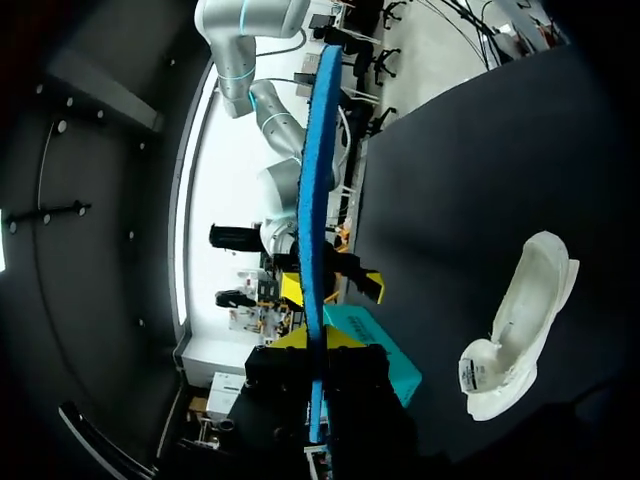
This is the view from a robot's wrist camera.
Give me the direct distance from the surface at 299,74 to the surface at 281,77. Use metres. No need to be exact. Number only.
0.8
depth check: the surface at 311,171 vs the surface at 299,74, which is farther
surface at 299,74
Is the surface at 198,191 at a shallower depth than the surface at 219,305?
No
Tell me how far into the scene the surface at 281,77 sits, measured from the camera. Use metres. No need to be exact. Number only.
2.7
How far away from the viewer does the surface at 164,377 sit, in metres? No need to be exact. Number only.
2.4
Estimate the distance that separates the surface at 311,171 and the surface at 219,305. Use metres. No need to be exact. Number only.
2.8
What depth would a depth sensor at the camera report for the surface at 196,159, in metres? No need to be exact. Number only.
2.7
